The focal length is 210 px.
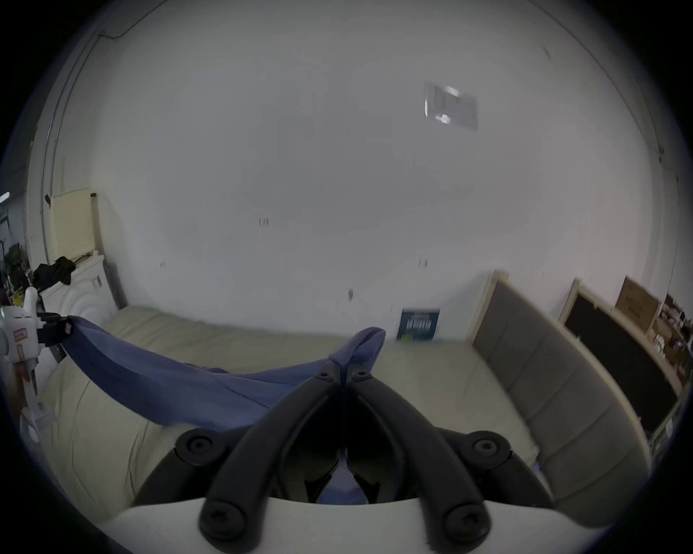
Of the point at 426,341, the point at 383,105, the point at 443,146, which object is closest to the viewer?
the point at 383,105

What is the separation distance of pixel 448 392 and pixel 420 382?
9.9 centimetres

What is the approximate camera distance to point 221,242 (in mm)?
747

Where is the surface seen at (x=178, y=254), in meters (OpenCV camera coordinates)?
(-0.811, -0.110, 0.768)

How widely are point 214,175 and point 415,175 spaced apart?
766 mm

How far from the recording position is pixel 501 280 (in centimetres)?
65.5

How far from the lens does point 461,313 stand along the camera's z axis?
0.861 m

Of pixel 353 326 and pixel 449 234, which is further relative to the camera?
pixel 353 326

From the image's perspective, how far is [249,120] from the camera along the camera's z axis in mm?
554

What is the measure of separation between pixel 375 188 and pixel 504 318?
664mm

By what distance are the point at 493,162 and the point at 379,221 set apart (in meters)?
0.542

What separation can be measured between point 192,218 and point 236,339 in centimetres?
55.7

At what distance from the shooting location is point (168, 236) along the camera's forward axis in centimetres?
73.3

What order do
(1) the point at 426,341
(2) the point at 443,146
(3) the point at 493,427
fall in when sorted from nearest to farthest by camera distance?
1. (3) the point at 493,427
2. (2) the point at 443,146
3. (1) the point at 426,341

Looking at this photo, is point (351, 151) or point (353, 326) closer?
point (351, 151)

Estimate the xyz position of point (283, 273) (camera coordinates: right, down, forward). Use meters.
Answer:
(-0.255, -0.013, 0.802)

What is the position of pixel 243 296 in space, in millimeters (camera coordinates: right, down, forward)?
(-463, 87, 846)

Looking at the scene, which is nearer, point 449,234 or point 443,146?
point 443,146

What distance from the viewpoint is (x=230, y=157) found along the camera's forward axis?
61.1 centimetres

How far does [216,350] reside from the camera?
2.153ft

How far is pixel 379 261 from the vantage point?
774 mm

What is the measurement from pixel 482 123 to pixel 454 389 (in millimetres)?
975

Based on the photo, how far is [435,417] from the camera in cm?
45.8
